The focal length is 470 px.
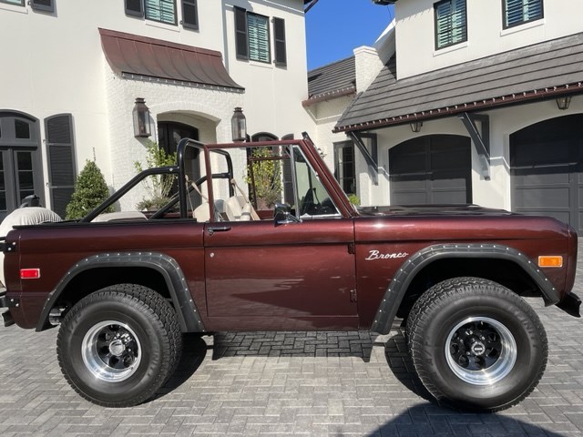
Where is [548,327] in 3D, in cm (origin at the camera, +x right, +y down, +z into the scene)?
(271, 114, 489)

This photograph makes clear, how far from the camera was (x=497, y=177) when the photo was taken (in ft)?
35.7

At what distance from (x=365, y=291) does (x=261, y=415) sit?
1124mm

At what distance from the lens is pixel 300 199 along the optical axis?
138 inches

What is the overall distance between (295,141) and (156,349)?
1813mm

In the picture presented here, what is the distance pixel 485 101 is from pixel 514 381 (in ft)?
26.6

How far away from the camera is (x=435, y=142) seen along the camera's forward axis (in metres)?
12.4

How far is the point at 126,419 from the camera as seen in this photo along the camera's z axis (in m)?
3.26

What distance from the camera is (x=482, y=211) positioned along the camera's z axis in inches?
150

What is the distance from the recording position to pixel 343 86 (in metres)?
15.0

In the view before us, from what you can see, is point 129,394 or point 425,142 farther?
point 425,142

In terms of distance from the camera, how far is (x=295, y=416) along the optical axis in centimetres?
320

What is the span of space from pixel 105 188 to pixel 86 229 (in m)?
7.55

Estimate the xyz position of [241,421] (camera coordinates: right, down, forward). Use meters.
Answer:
(-0.34, 1.38, 3.17)

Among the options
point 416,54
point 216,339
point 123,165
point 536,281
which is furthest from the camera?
point 416,54

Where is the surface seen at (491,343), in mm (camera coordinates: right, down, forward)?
(1385, 867, 3223)

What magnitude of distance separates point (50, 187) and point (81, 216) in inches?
35.4

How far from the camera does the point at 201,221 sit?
144 inches

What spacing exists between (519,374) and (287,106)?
12.7m

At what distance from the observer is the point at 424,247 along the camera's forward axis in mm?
3225

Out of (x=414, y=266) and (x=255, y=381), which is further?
(x=255, y=381)

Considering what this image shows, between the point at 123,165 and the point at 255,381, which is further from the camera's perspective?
the point at 123,165

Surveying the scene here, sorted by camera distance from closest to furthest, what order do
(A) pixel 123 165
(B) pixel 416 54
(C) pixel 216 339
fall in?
(C) pixel 216 339, (A) pixel 123 165, (B) pixel 416 54
